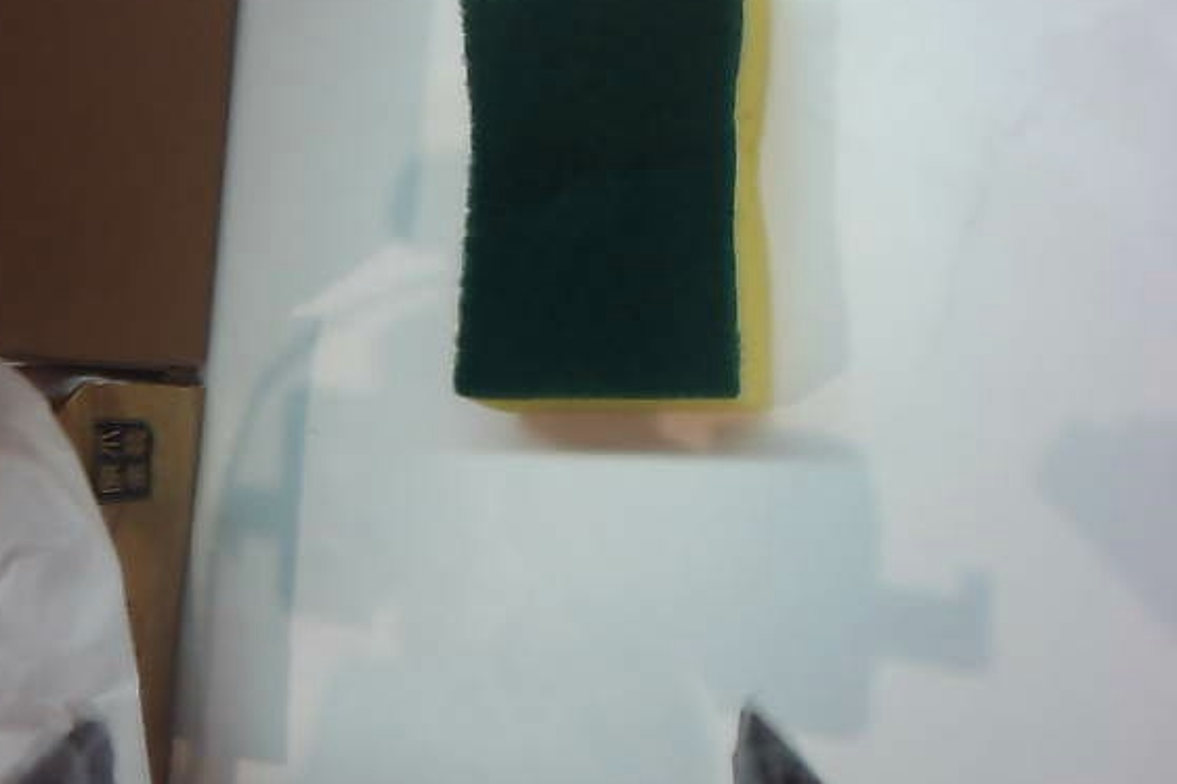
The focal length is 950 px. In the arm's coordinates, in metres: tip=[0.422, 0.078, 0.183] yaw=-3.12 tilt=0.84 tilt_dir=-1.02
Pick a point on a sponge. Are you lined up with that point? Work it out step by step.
Sponge: at (613, 164)
Going straight down, the gripper lands at: (789, 601)
Error right in the image: about -0.029 m
Error up in the image: about 0.098 m
Image right, in the arm's axes = (cos(yaw), sin(yaw)) = (cos(-3.12), sin(-3.12)) = (-1.000, -0.022)
Image up, in the arm's axes = (-sin(yaw), cos(yaw)) = (0.022, -1.000)
Move = error right * image right + error up * image up = -0.029 * (-1.000, -0.022) + 0.098 * (0.022, -1.000) = (0.031, -0.097) m
Target = tip + move = (0.422, 0.078) + (0.031, -0.097) = (0.453, -0.019) m
Length of the move = sqrt(0.031^2 + (-0.097)^2) = 0.102 m
Lined up (within 0.02 m)? 0.102 >= 0.02, so no
